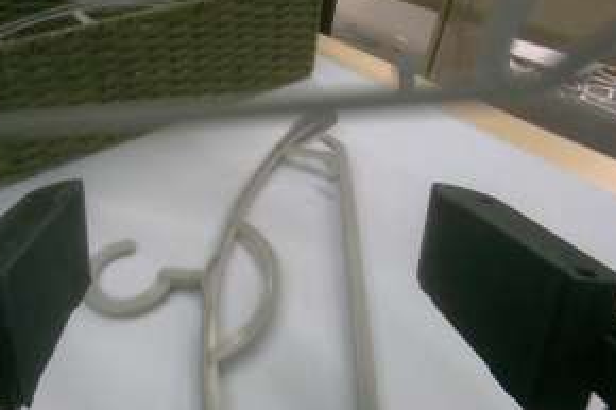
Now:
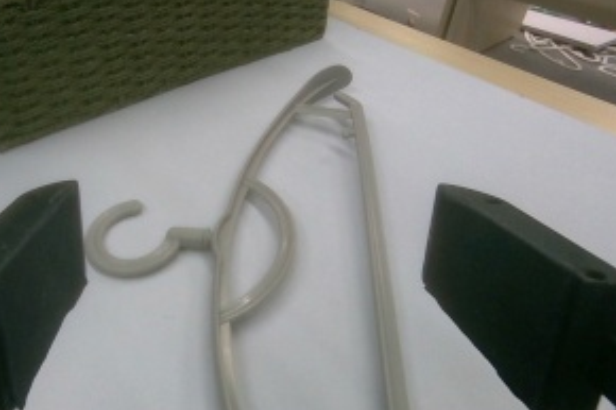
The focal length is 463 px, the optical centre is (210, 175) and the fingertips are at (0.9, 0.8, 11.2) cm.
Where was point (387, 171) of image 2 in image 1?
[369, 212]
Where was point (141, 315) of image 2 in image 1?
[133, 355]
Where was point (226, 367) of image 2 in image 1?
[213, 409]
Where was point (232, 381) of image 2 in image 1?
out of view
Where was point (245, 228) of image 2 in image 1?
[233, 268]
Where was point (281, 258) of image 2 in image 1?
[267, 298]
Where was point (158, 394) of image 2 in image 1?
out of view
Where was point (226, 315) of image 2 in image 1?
[214, 356]
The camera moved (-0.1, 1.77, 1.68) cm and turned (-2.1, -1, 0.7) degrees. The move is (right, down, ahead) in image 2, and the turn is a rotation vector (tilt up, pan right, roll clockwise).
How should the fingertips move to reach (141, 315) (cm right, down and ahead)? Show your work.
Same point in image 1: (133, 355)
Lens distortion: small
Without the rotation = (133, 355) rotated by (2.1, 1, -0.7) degrees = (144, 336)
Shift in y = 336 - 315 = 21 px
Pixels from centre = 336 - 175 = 161 px
Depth = (focal length * move down - pixels from centre * move ahead) / shift = (463 * 1.77 - 161 * 1.68) / 21 = (819.51 - 270.48) / 21 = 549.03 / 21 = 26.1 cm
Right of the camera = (x - centre x) * depth / focal length = (141 - 210) * 26.1 / 463 = -3.9 cm
Down from the camera = (y - centre y) * depth / focal length = (315 - 175) * 26.1 / 463 = 7.9 cm
Offset = (right, down, depth) - fingertips = (-3.9, 7.9, 26.1) - (0.9, 0.8, 11.2) = (-4.8, 7.1, 14.9) cm
Would the fingertips close on that exact spot? no
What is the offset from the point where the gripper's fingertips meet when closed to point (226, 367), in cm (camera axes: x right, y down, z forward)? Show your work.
Same point in image 1: (213, 409)
Lens distortion: small
Without the rotation = (213, 409) rotated by (2.1, 1, -0.7) degrees = (224, 388)
Shift in y = 388 - 367 = 21 px
Pixels from centre = 388 - 175 = 213 px
Depth = (focal length * move down - pixels from centre * move ahead) / shift = (463 * 1.77 - 213 * 1.68) / 21 = (819.51 - 357.84) / 21 = 461.67 / 21 = 22.0 cm
Right of the camera = (x - centre x) * depth / focal length = (226 - 210) * 22.0 / 463 = 0.8 cm
Down from the camera = (y - centre y) * depth / focal length = (367 - 175) * 22.0 / 463 = 9.1 cm
Offset = (right, down, depth) - fingertips = (0.8, 9.1, 22.0) - (0.9, 0.8, 11.2) = (-0.1, 8.3, 10.8) cm
Would the fingertips close on that exact spot? no
